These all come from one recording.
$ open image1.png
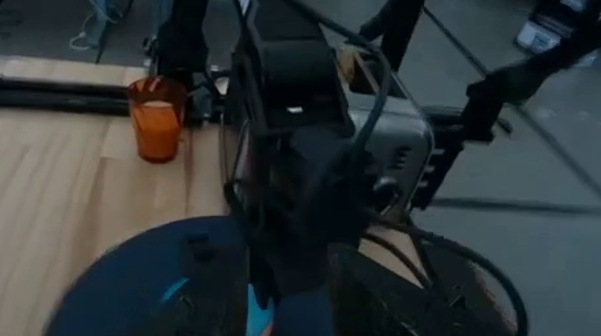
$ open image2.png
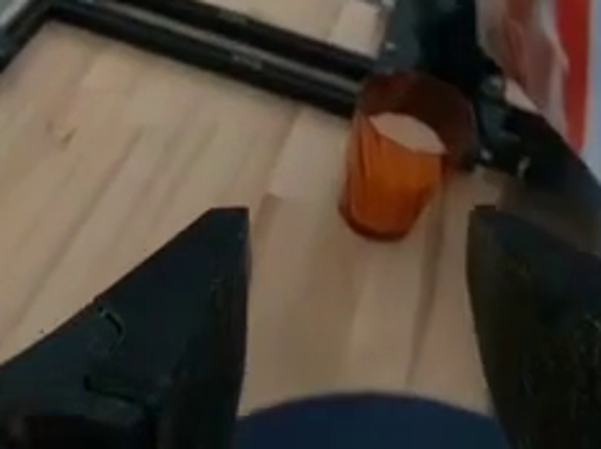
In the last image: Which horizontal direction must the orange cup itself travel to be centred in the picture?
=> left
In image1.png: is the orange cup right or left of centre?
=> left
